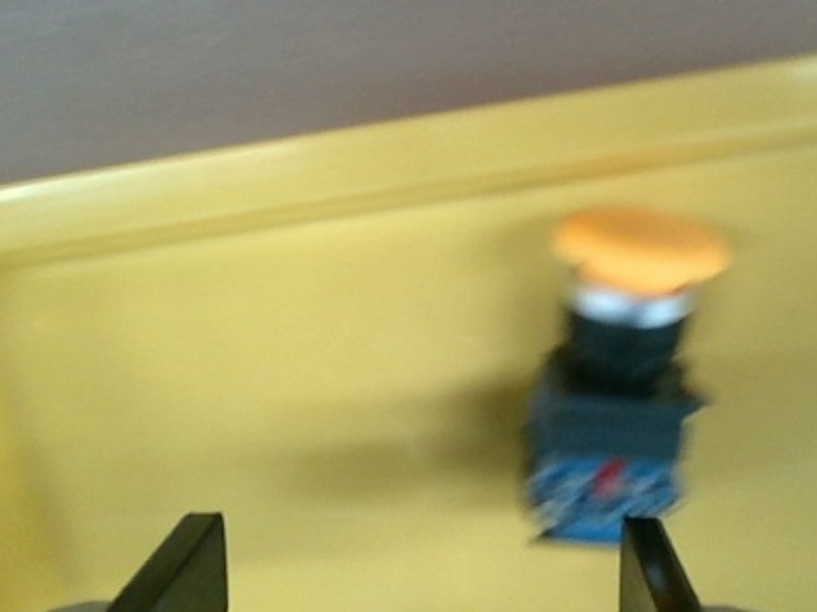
In the wrist camera, up or down from the end effector centerline, how far is the orange-yellow button (mm)? Roughly is fine. Count up as positive.
59

If the hand keeps moving straight where it points, how far until the fingertips are level with the orange-yellow button (mm)? Roughly is fine.
16

You're trying to reach the orange-yellow button. Move left or right?
right

